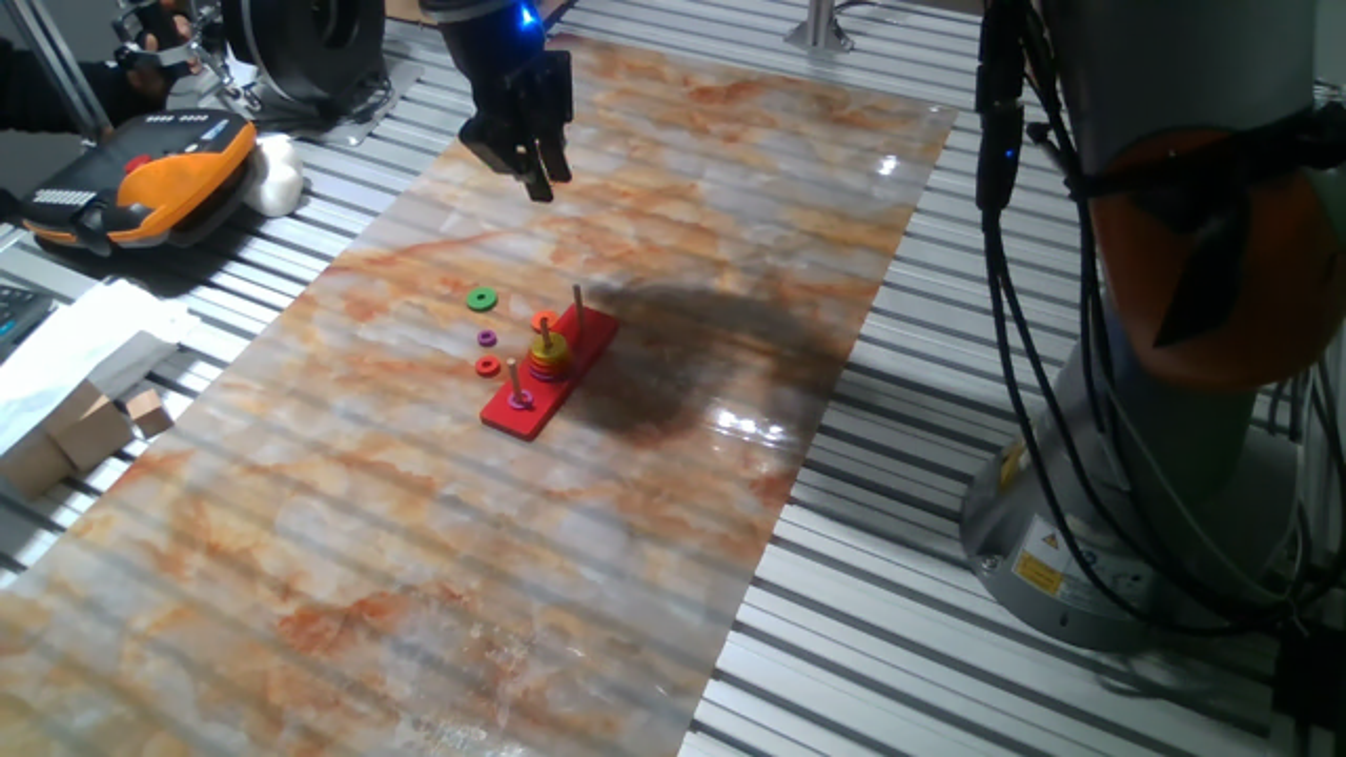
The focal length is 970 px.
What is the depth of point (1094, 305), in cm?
53.9
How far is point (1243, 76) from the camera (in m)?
0.440
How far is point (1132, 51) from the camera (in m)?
0.458
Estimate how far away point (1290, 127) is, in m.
0.442
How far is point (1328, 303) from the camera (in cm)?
46.3
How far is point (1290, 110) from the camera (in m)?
0.440
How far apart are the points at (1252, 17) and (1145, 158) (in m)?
0.073
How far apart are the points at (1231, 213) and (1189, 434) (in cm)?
13.4
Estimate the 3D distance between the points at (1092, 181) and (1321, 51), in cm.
10.9
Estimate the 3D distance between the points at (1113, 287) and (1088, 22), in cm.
13.5
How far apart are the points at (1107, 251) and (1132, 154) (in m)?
0.053
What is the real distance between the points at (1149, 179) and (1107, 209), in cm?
2.7
